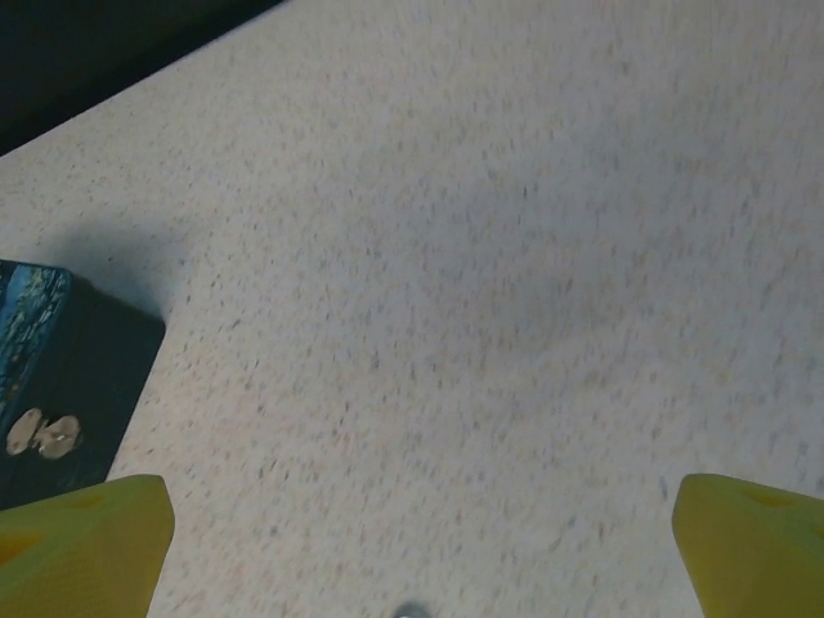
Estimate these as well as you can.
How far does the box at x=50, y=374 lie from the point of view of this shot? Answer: Approx. 0.264 meters.
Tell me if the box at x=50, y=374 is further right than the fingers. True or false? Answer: False.
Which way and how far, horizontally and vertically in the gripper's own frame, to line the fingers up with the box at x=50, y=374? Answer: Left by 0.194 meters and down by 0.073 meters.
